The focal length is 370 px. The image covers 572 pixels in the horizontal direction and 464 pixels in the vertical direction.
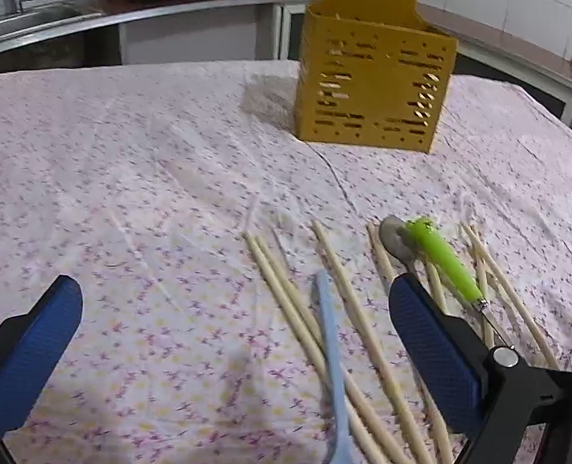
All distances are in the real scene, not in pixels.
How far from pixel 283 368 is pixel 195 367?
47mm

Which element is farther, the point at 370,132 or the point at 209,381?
the point at 370,132

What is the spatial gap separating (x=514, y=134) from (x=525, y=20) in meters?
1.351

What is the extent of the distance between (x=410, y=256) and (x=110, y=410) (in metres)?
0.216

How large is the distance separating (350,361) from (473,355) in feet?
0.434

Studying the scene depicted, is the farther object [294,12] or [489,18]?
[489,18]

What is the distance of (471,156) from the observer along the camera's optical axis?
39.3 centimetres

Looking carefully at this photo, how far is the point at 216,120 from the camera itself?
375 mm

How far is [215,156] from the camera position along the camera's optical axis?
0.325m

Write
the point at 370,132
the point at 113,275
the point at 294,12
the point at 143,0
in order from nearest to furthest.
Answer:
1. the point at 113,275
2. the point at 370,132
3. the point at 143,0
4. the point at 294,12

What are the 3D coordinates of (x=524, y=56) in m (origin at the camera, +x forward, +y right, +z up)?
(0.943, 0.819, 0.529)

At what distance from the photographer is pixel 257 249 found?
0.253 meters

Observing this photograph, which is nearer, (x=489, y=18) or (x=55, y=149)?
(x=55, y=149)

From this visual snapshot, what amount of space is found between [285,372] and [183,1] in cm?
107.5

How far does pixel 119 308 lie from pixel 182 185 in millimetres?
125

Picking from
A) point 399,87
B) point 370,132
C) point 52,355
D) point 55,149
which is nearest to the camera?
point 52,355

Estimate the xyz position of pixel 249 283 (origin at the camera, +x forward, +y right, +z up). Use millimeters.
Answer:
(233, -22, -33)

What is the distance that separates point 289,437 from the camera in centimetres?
16.5

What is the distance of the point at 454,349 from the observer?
8.1cm

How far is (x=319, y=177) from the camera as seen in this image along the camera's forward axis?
12.88 inches

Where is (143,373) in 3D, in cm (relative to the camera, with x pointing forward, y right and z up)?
(17.6, -7.1, -7.7)

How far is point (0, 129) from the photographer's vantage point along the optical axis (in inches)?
12.24

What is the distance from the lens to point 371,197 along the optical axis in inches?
12.48
